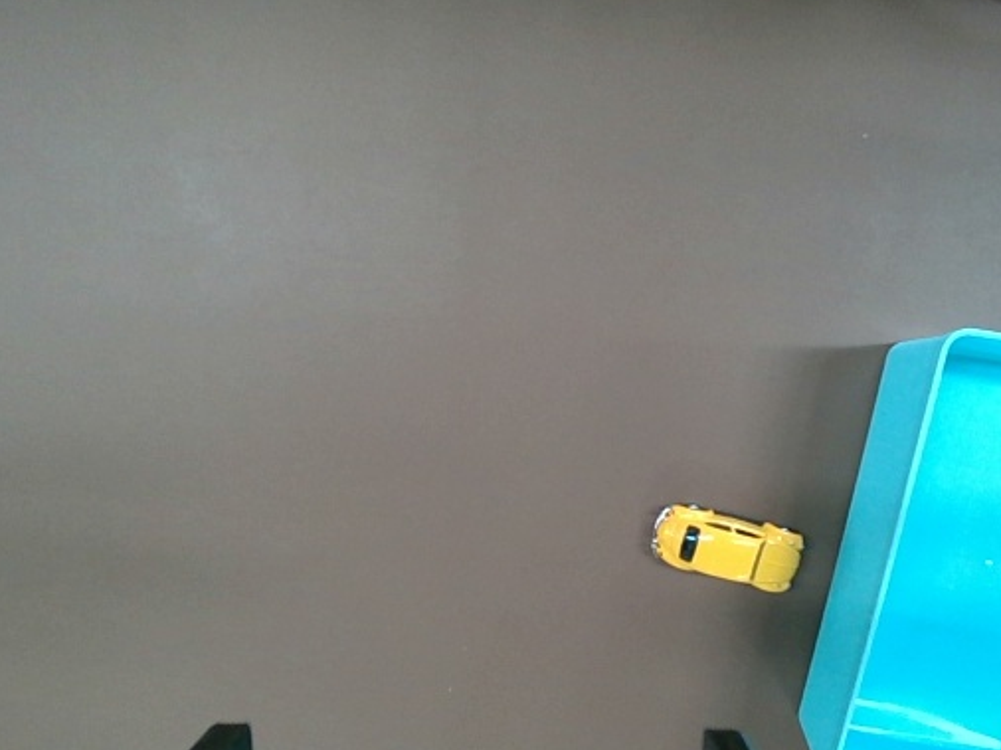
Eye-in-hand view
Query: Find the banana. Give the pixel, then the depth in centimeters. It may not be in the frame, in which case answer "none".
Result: none
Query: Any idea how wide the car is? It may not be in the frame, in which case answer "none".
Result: 4.5 centimetres.
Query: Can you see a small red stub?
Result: No.
